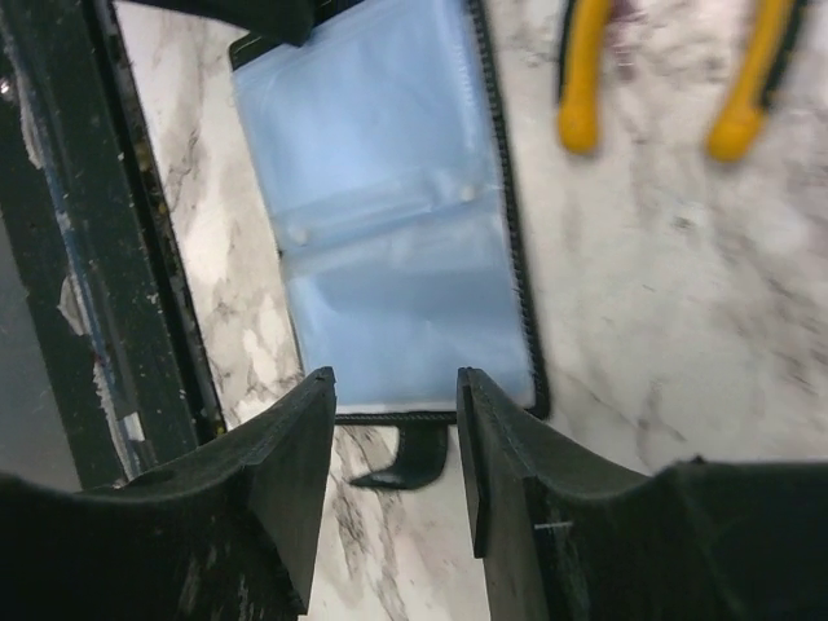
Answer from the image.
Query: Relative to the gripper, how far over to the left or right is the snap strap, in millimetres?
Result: right: 4 millimeters
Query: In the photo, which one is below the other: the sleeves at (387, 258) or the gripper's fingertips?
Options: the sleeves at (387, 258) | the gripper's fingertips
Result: the gripper's fingertips
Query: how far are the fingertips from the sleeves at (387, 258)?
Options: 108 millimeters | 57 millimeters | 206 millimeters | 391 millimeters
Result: 57 millimeters
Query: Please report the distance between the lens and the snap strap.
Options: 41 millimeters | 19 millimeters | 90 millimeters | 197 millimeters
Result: 197 millimeters
